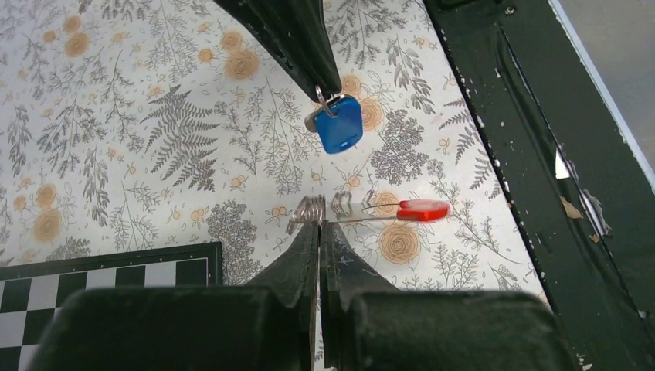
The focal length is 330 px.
From the camera, how far is point x=605, y=105? Tell me briefly. Point x=605, y=105 is at a depth of 0.330 m.
What's the camera depth reading for point x=131, y=61? Tell me briefly. The scene depth at point x=131, y=61 is 0.450 m.
Say which is nearer to the lens: point x=498, y=53 or point x=551, y=267. Answer in a sentence. The nearer to the camera, of point x=498, y=53 and point x=551, y=267, is point x=551, y=267.
Is point x=48, y=98 farther from the camera than point x=392, y=64? (yes/no) Yes.
Work out how far point x=605, y=105 is from point x=498, y=53. Tell me briefly. Straight-line distance, point x=605, y=105 to point x=498, y=53: 0.117 m.
Report the depth value at point x=279, y=239. Tell me briefly. The depth of point x=279, y=239 is 0.355 m.
